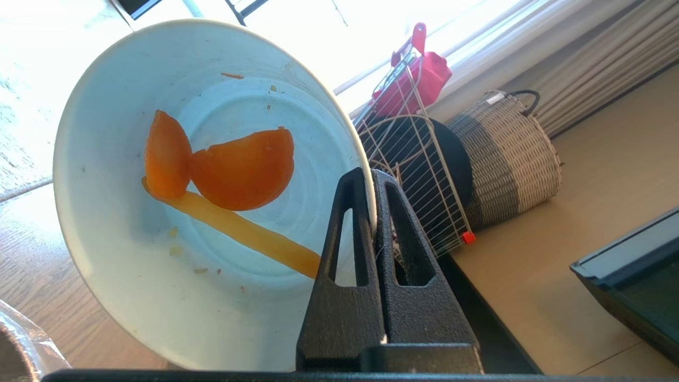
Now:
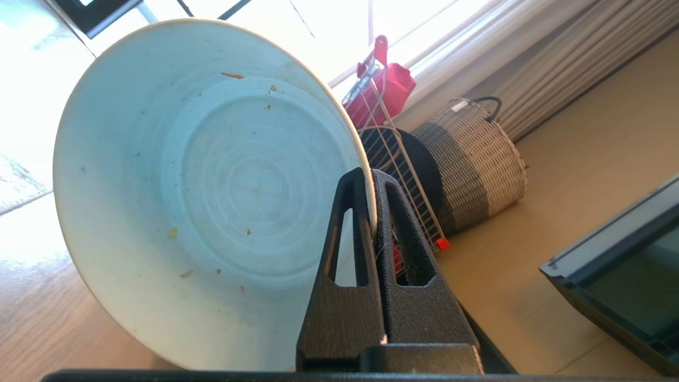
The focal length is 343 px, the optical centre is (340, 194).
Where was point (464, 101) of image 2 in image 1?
[501, 93]
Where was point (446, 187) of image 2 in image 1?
[476, 180]
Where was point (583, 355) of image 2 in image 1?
[612, 358]
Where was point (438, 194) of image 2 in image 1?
[467, 187]
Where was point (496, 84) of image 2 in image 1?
[534, 77]
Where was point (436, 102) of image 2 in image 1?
[470, 93]
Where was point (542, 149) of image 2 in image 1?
[579, 147]
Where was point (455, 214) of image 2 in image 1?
[483, 208]
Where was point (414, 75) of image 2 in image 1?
[449, 65]
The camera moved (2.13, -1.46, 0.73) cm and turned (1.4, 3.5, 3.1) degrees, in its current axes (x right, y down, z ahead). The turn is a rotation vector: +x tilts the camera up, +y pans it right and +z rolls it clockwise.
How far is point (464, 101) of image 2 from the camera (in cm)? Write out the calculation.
Same point in image 1: (501, 93)
Lens distortion: small
Corrected for the turn = (501, 93) rotated by (-1.4, -3.5, -3.1) degrees = (470, 97)
Shift in x = 470 − 464 = 6 px, too small to triangulate
Depth by eye ≈ 106.8 cm
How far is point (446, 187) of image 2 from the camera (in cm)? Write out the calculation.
Same point in image 1: (476, 180)
Lens distortion: small
Corrected for the turn = (476, 180) rotated by (-1.4, -3.5, -3.1) degrees = (451, 182)
Shift in x = 451 − 446 = 5 px, too small to triangulate
Depth by eye ≈ 100.4 cm
